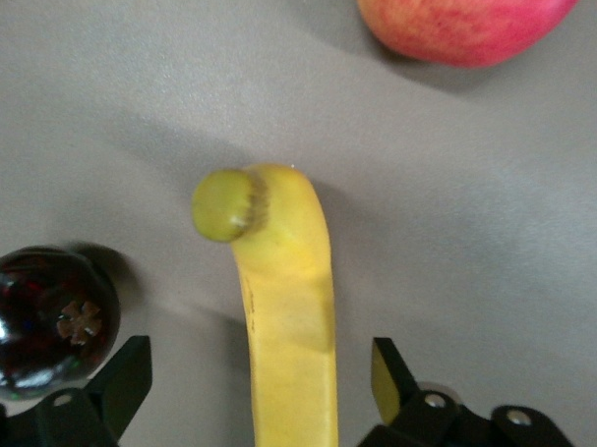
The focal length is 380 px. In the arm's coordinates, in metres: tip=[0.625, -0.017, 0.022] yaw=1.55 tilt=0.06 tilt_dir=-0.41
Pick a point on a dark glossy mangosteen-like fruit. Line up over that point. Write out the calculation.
Dark glossy mangosteen-like fruit: pixel (39, 320)
Spot straight below the gripper: (261, 359)
Offset right in the picture ~ -0.079 m
Offset up in the picture ~ 0.028 m
Picture right, in the arm's axes = (cos(yaw), sin(yaw)) = (cos(1.55), sin(1.55)) = (0.021, 1.000)
Picture up, in the arm's axes = (-sin(yaw), cos(yaw)) = (-1.000, 0.021)
Move = offset right * picture right + offset up * picture up = -0.079 * (0.021, 1.000) + 0.028 * (-1.000, 0.021) = (-0.030, -0.078) m
Target = tip + move = (0.625, -0.017) + (-0.030, -0.078) = (0.595, -0.095) m
Length of the move = sqrt((-0.030)**2 + (-0.078)**2) = 0.084 m
Lined up before the move (within 0.02 m)? 0.084 >= 0.02, so no
